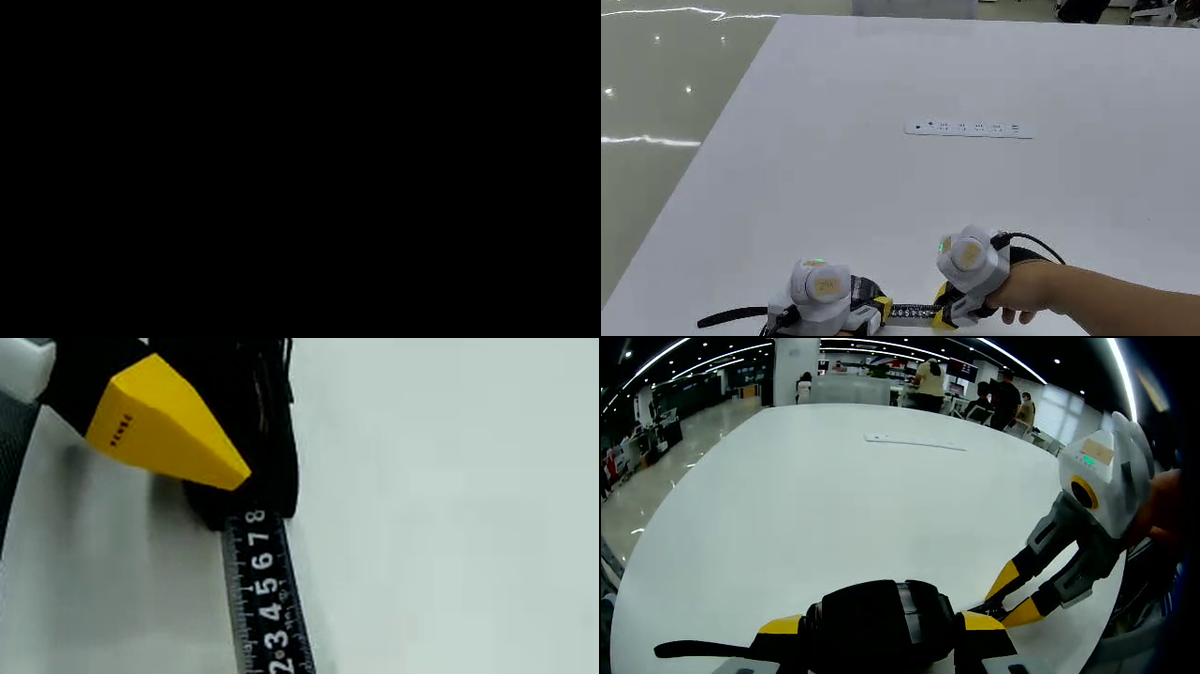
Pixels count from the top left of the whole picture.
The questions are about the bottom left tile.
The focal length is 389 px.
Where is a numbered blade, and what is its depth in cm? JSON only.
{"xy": [263, 599], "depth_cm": 13.4}
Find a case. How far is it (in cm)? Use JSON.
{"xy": [245, 366], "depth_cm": 11.6}
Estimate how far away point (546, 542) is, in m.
0.147
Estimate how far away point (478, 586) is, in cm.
14.1
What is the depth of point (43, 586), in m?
0.156
